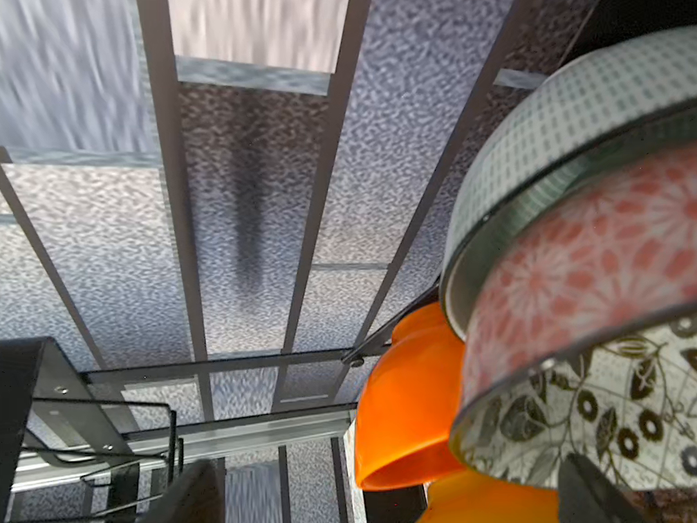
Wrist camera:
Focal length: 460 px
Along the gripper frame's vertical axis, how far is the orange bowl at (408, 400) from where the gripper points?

5.3 cm down

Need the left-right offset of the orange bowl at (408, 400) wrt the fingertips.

0.8 cm to the right

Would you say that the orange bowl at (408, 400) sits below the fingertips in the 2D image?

no

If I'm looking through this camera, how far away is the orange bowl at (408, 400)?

18.2 cm

